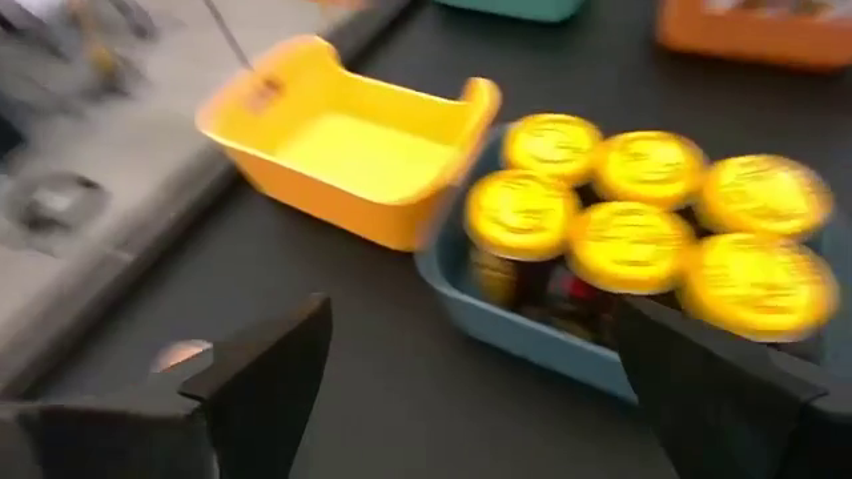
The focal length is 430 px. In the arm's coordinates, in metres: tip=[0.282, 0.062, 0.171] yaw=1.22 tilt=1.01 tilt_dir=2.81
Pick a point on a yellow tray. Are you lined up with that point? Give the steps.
Yellow tray: pixel (349, 153)
Going straight down, the gripper lands at: (458, 464)
Offset right in the image ≈ -0.092 m
Offset up in the image ≈ 0.264 m
Image right, in the arm's axes = (cos(yaw), sin(yaw)) = (cos(1.22), sin(1.22)) = (0.344, 0.939)
Image up, in the arm's axes = (-sin(yaw), cos(yaw)) = (-0.939, 0.344)
Move = offset right * image right + offset up * image up = -0.092 * (0.344, 0.939) + 0.264 * (-0.939, 0.344) = (-0.280, 0.004) m
New position = tip + move = (0.282, 0.062) + (-0.280, 0.004) = (0.002, 0.066) m
Distance to move = sqrt((-0.280)^2 + 0.004^2) = 0.280 m
Lined up (within 0.02 m)? 0.280 >= 0.02, so no
